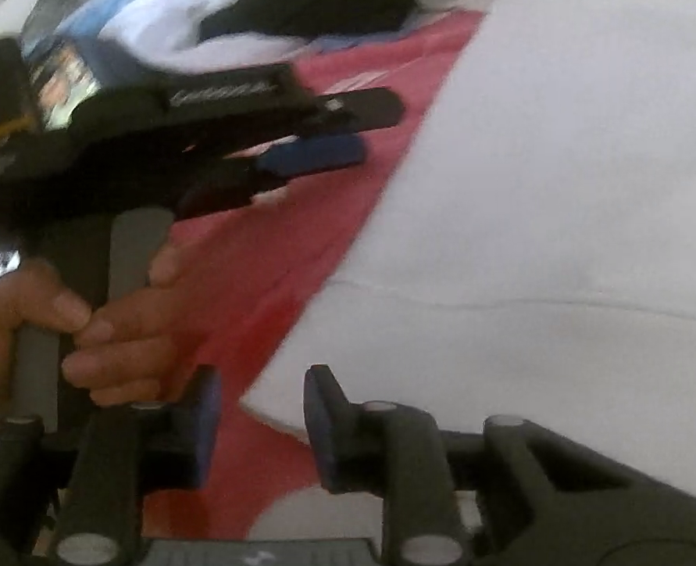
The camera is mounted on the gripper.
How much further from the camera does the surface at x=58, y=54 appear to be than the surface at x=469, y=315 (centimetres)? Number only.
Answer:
33
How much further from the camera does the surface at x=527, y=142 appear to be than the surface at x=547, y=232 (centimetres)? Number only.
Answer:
4
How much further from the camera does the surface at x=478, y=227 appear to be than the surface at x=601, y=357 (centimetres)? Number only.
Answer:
6
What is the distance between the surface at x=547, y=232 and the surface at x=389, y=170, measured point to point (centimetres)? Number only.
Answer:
10
